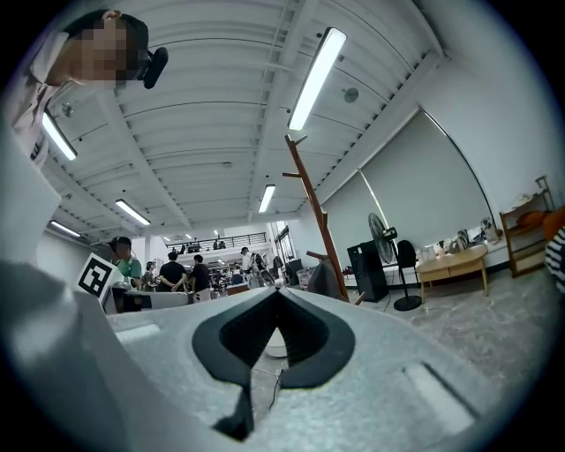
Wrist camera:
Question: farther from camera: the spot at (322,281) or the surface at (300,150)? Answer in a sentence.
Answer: I think the surface at (300,150).

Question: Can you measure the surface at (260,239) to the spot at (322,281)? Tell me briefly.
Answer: Close to 4.63 m.

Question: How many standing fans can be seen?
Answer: There is one standing fan.

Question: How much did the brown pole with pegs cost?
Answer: Can't tell from the photo

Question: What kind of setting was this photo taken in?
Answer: A large indoor room with people

